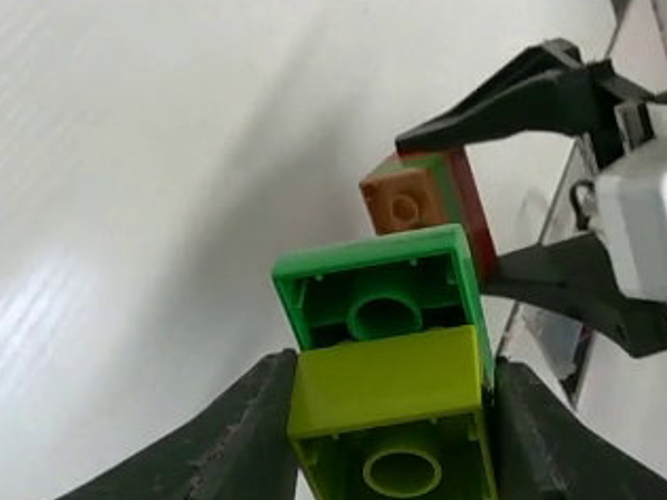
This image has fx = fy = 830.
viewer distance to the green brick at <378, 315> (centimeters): 14.8
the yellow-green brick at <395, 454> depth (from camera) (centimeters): 14.2
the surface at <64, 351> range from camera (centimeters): 29.4
